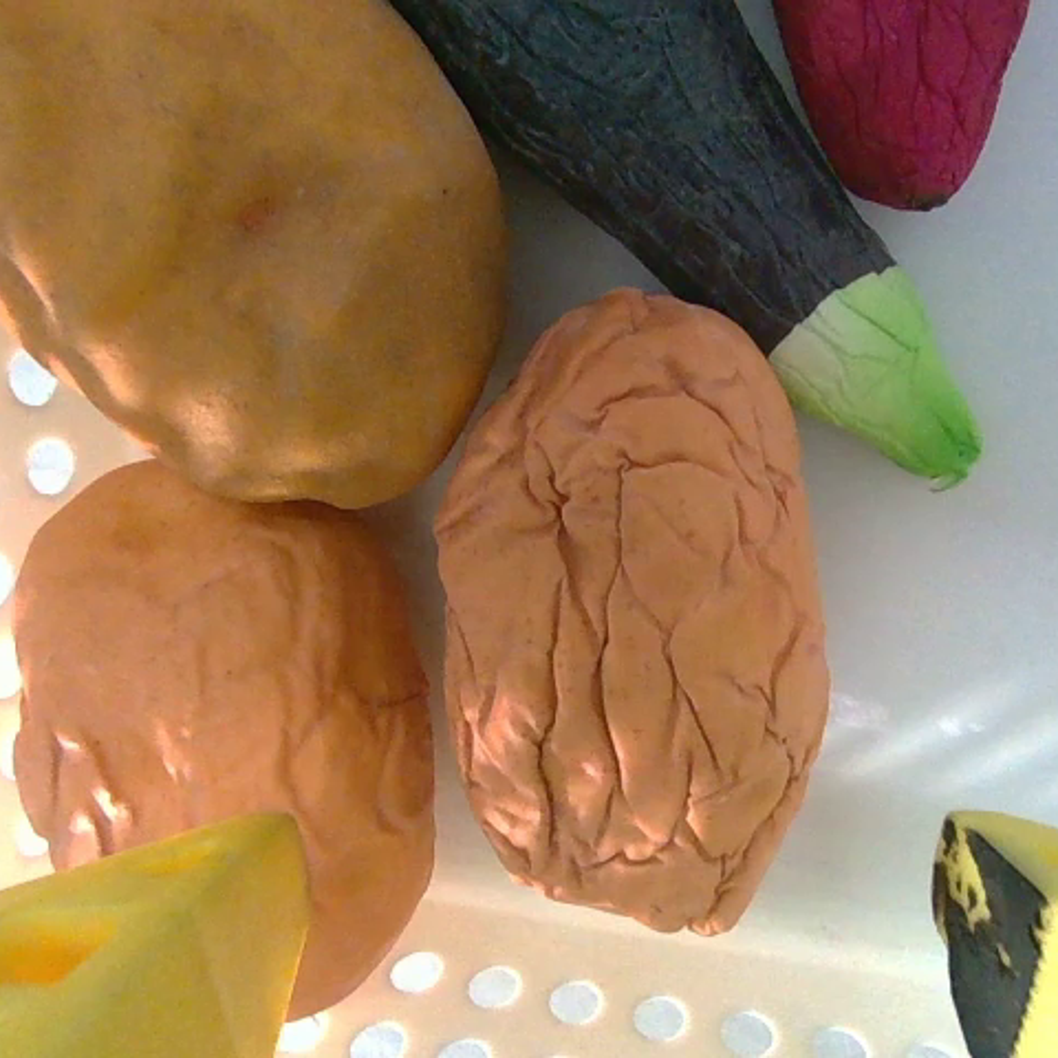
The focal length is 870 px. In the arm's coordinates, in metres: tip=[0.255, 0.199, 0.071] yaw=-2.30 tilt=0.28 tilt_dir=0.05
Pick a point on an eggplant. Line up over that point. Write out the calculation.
Eggplant: at (660, 133)
Where the gripper would land: (640, 791)
Offset right in the picture: about 0.001 m
Offset up in the picture: about 0.077 m
Picture right, in the arm's axes = (cos(yaw), sin(yaw)) = (cos(-2.30), sin(-2.30)) = (-0.666, -0.746)
Picture up, in the arm's axes = (-sin(yaw), cos(yaw)) = (0.746, -0.666)
Move = offset right * picture right + offset up * picture up = 0.001 * (-0.666, -0.746) + 0.077 * (0.746, -0.666) = (0.057, -0.052) m
New position = tip + move = (0.255, 0.199) + (0.057, -0.052) = (0.312, 0.147) m
Length of the move = sqrt(0.057^2 + (-0.052)^2) = 0.077 m
Lined up to begin with (within 0.02 m)? 0.077 >= 0.02, so no
